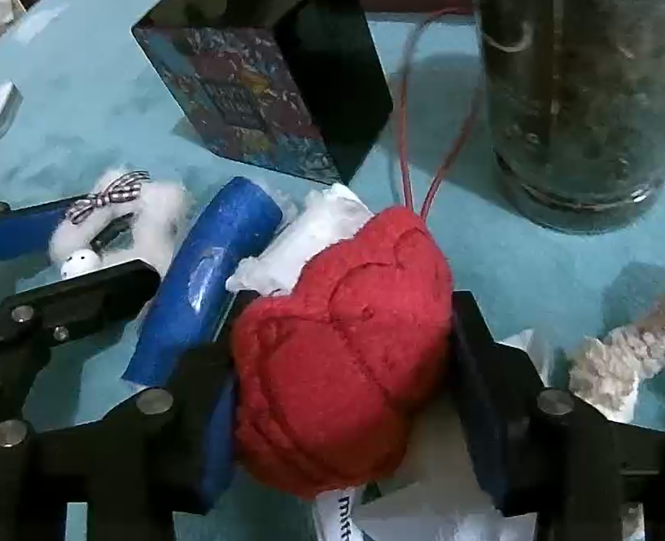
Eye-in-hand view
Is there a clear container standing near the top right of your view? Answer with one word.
Yes
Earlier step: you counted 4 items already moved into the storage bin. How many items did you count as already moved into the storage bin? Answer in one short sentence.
I counted 4 items already moved into the storage bin.
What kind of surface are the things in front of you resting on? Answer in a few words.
A light blue-green surface
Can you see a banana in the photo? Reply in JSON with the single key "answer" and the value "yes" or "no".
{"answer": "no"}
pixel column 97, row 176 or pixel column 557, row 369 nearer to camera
pixel column 557, row 369
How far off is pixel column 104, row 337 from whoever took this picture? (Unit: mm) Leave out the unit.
162
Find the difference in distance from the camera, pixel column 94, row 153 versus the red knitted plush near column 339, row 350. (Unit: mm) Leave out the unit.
134
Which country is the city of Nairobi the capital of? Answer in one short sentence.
Nairobi is the capital of Kenya.
